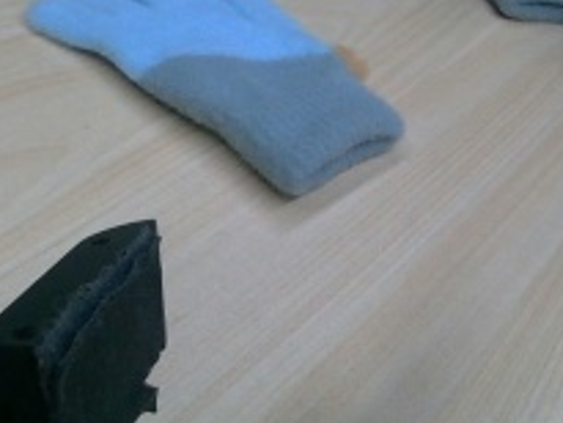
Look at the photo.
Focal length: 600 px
<question>I'd like the distance from the camera to the spot at pixel <221, 328>. I need it in centimeters.</question>
<answer>About 15.6cm.</answer>
<question>Need depth of the spot at pixel <311, 59> from the camera. I need it in centimeters.</question>
<answer>Somewhere near 21.6cm.</answer>
<question>What is the depth value of the spot at pixel <487, 26> in centimeters?</question>
<answer>Approximately 27.9cm.</answer>
<question>distance from camera to the spot at pixel <289, 133> in centimeters?</question>
<answer>Approximately 18.3cm.</answer>
<question>Need the closer of the spot at pixel <388, 199> and the spot at pixel <394, 374> to the camera.</question>
<answer>The spot at pixel <394, 374> is closer to the camera.</answer>
<question>Depth of the spot at pixel <61, 223> from the viewer in centimeters?</question>
<answer>It's 16.8cm away.</answer>
